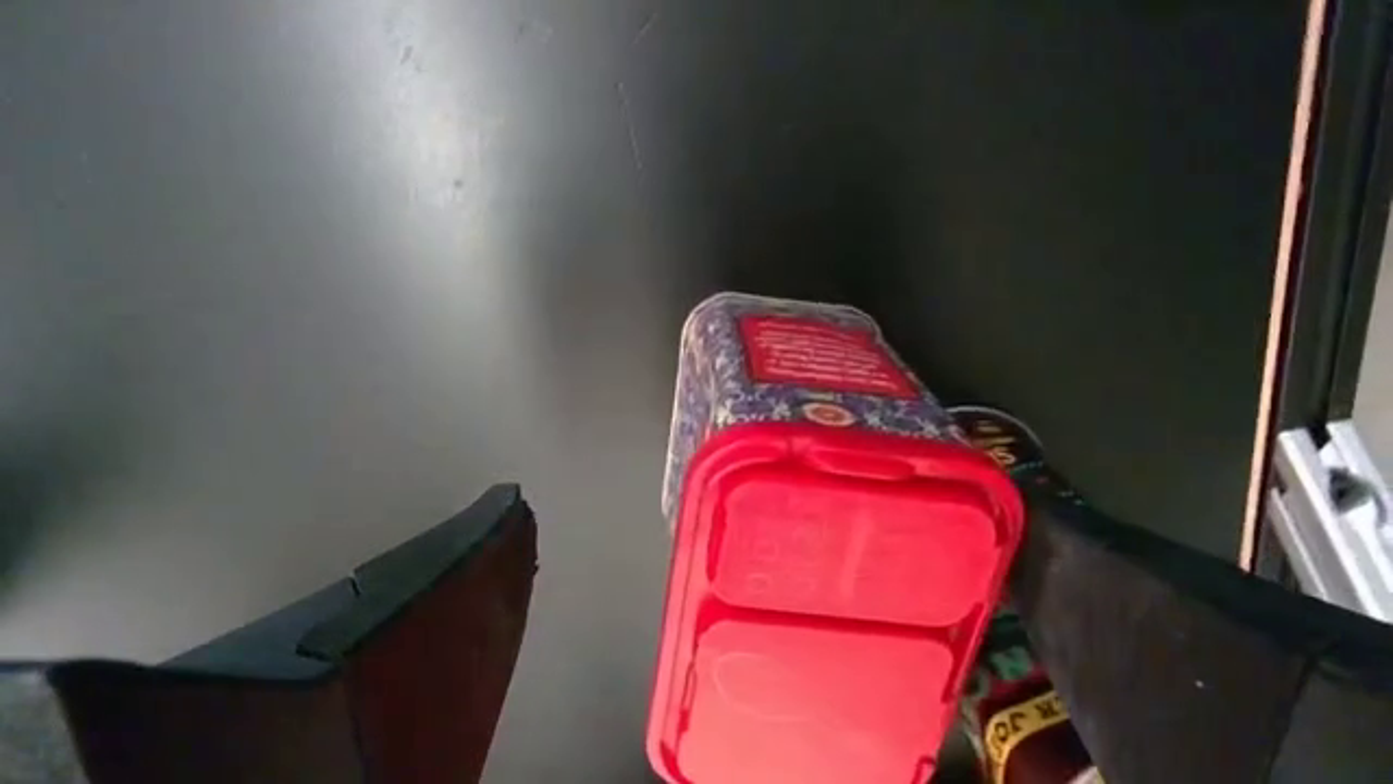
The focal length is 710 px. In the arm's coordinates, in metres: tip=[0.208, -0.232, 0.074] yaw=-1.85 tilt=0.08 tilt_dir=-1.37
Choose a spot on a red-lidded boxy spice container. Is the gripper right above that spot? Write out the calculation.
Red-lidded boxy spice container: at (834, 589)
Where the gripper would land: (768, 521)
Gap right in the image ≈ 0.007 m
Gap up in the image ≈ -0.002 m
Image right, in the arm's axes = (cos(yaw), sin(yaw)) = (cos(-1.85), sin(-1.85)) = (-0.276, -0.961)
Image up, in the arm's axes = (-sin(yaw), cos(yaw)) = (0.961, -0.276)
Move = gap right × image right + gap up × image up = 0.007 × (-0.276, -0.961) + (-0.002) × (0.961, -0.276) = (-0.004, -0.006) m
Target = tip + move = (0.208, -0.232) + (-0.004, -0.006) = (0.204, -0.238) m
Distance to move = √((-0.004)² + (-0.006)²) = 0.007 m
Lined up (within 0.02 m)? 0.007 < 0.02, so yes
